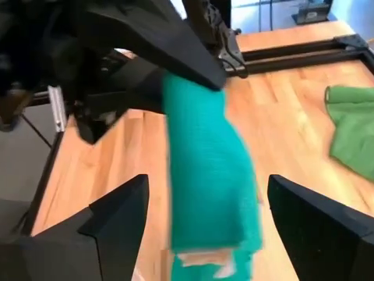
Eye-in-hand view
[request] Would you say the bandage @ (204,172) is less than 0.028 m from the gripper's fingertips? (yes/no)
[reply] Yes.
